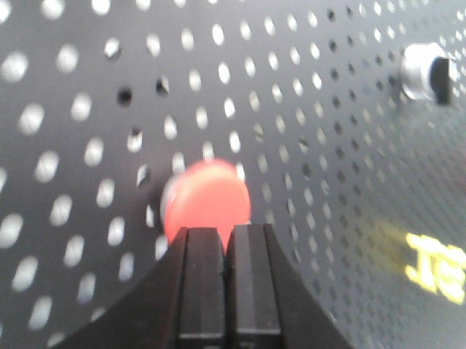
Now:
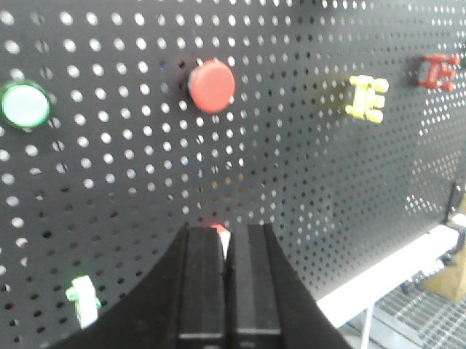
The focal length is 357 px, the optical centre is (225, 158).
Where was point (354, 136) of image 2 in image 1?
[414, 300]
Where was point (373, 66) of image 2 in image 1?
[426, 213]
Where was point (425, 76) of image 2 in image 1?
out of view
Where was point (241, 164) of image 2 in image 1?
out of view
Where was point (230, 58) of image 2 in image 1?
hidden
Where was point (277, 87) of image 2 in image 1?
hidden
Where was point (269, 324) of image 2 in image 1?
on the gripper
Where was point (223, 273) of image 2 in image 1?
on the gripper
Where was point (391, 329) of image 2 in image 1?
out of view
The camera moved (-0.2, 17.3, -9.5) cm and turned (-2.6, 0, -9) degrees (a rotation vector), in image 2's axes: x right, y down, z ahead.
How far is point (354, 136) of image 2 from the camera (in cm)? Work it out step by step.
Same point in image 1: (414, 300)
Lens distortion: small
Corrected for the turn = (414, 300) rotated by (2.6, 0, 9) degrees = (388, 309)
Shift in y = 309 - 136 = 173 px
Pixels from centre = 309 - 158 = 151 px
Depth = (focal length · move down - pixels from centre · move ahead) / shift = (357 · 17.3 - 151 · (-9.5)) / 173 = (6176.1 - (-1434.5)) / 173 = 7610.6 / 173 = 44.0 cm
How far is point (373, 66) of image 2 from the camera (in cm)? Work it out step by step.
Same point in image 1: (426, 213)
Lens distortion: small
Corrected for the turn = (426, 213) rotated by (2.6, 0, 9) degrees = (415, 227)
Shift in y = 227 - 66 = 161 px
Pixels from centre = 227 - 158 = 69 px
Depth = (focal length · move down - pixels from centre · move ahead) / shift = (357 · 17.3 - 69 · (-9.5)) / 161 = (6176.1 - (-655.5)) / 161 = 6831.6 / 161 = 42.4 cm
